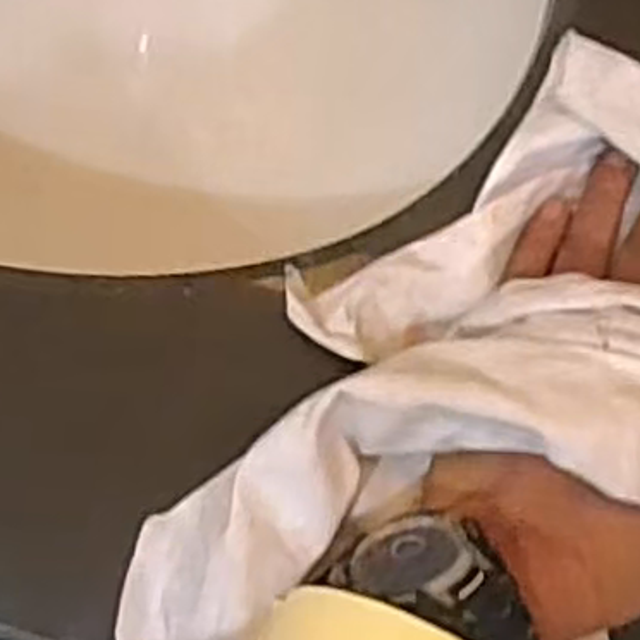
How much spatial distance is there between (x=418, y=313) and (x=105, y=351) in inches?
10.29

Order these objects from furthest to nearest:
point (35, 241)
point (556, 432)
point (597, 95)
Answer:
point (35, 241)
point (597, 95)
point (556, 432)

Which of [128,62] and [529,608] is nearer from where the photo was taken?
[529,608]

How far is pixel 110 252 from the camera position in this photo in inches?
24.96

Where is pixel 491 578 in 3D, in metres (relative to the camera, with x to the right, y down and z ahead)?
(0.052, 0.079, 0.356)

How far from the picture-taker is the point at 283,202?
66.8 centimetres

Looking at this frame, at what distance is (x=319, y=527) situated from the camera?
0.391 metres

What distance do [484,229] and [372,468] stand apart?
9.6 cm

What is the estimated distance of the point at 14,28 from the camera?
621mm

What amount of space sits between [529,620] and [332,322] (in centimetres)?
12.2

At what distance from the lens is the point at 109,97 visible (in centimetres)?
64.1

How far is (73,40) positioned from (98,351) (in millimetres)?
169

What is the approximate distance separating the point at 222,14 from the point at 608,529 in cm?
39.3

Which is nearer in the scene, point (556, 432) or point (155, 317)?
point (556, 432)

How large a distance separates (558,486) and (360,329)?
8.9 cm

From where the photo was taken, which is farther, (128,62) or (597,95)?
(128,62)

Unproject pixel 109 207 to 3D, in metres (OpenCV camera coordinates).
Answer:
(-0.115, -0.062, 0.640)

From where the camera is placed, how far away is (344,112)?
66.8cm

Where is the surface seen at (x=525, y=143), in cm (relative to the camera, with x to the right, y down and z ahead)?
(7.5, -6.4, 42.4)

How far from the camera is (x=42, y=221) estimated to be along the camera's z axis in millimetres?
621

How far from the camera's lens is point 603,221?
43.0cm

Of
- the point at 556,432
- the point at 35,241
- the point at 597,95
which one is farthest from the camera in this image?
the point at 35,241

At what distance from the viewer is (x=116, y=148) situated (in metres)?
0.643
